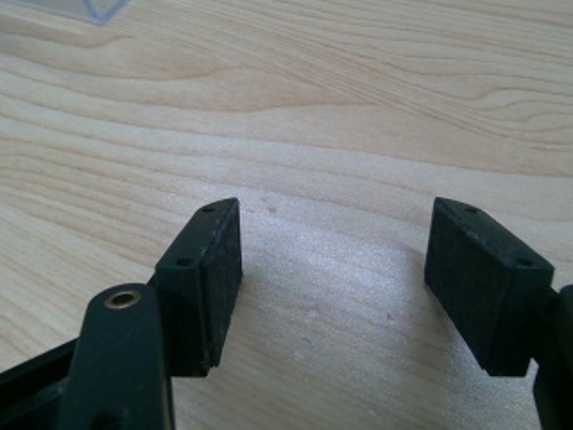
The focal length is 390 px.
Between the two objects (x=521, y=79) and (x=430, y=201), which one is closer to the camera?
(x=430, y=201)

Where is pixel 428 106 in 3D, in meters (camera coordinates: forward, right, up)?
(0.139, 0.052, 0.039)

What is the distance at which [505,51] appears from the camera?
0.492 feet

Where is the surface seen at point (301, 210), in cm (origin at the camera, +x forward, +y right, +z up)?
(12.2, 0.5, 0.1)

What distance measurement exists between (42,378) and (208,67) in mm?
126

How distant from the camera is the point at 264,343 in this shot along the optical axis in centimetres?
10.4

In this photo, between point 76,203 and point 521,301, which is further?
point 76,203

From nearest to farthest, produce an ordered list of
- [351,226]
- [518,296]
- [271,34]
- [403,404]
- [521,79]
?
[518,296], [403,404], [351,226], [521,79], [271,34]

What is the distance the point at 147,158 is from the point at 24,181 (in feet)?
0.137

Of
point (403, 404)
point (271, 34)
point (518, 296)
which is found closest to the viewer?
point (518, 296)

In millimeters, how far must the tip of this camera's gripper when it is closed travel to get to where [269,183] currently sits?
30

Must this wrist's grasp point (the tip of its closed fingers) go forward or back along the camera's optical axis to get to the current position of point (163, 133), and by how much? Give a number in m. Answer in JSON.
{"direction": "forward", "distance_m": 0.029}

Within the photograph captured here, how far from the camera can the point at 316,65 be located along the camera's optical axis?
153 mm

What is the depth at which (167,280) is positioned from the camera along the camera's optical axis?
0.068m

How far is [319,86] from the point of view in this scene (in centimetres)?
14.7

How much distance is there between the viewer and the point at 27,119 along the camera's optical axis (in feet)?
0.489

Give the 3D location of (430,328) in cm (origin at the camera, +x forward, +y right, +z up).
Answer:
(10.2, 3.9, -3.0)

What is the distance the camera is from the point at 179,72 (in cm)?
15.6

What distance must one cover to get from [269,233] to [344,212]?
24 mm

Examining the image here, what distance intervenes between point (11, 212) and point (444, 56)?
165 mm

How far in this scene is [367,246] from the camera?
11.5cm

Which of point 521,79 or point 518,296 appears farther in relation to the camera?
point 521,79

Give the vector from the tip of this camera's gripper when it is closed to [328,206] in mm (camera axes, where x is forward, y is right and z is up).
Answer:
(10, -1, 9)

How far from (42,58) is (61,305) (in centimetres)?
11.2

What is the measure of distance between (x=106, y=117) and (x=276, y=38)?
0.074 m

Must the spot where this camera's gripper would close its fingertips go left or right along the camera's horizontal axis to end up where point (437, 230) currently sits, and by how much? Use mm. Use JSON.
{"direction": "right", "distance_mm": 22}

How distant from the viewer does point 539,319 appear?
0.218ft
